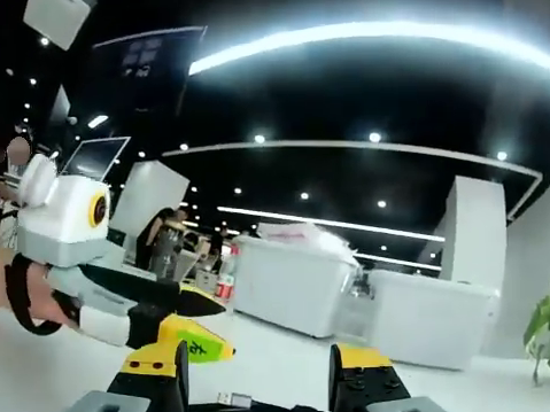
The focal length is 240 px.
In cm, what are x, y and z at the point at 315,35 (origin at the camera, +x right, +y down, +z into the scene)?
(32.5, -134.6, 153.9)

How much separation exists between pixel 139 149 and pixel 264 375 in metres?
6.106

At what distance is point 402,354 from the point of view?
1.635 feet

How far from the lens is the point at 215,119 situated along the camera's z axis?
3.705 meters

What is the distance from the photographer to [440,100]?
2.006 m

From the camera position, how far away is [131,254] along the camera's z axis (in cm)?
411.2

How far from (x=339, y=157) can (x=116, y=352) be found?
380.3cm

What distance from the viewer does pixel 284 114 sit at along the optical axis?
318.1 centimetres

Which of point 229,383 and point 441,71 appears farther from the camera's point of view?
point 441,71

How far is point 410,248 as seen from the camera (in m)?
4.853

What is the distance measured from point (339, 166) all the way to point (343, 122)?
1.049 metres

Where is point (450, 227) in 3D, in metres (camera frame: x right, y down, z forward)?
(2.259, 0.222, 2.518)

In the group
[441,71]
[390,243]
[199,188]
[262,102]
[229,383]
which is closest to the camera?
[229,383]

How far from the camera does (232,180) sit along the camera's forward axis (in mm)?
5478

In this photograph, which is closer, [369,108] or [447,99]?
[447,99]

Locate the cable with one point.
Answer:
[278,411]

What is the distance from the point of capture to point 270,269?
0.805 m

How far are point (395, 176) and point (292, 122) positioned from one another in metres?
1.832
